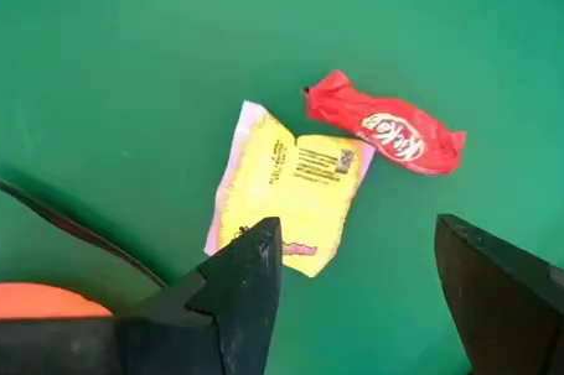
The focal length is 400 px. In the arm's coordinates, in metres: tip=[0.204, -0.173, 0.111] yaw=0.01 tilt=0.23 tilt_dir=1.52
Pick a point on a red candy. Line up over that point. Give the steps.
Red candy: at (408, 135)
Spot straight below the gripper: (335, 179)
Gap right in the picture ≈ 0.037 m
Gap up in the picture ≈ 0.024 m
Picture right, in the arm's axes = (cos(yaw), sin(yaw)) = (cos(0.01), sin(0.01)) = (1.000, 0.010)
Picture up, in the arm's axes = (-sin(yaw), cos(yaw)) = (-0.010, 1.000)
Move = gap right × picture right + gap up × picture up = 0.037 × (1.000, 0.010) + 0.024 × (-0.010, 1.000) = (0.037, 0.024) m
Goal = tip + move = (0.204, -0.173) + (0.037, 0.024) = (0.241, -0.149) m
Length of the move = √(0.037² + 0.024²) = 0.044 m
Lined up before moving (within 0.02 m)? 0.044 ≥ 0.02, so no
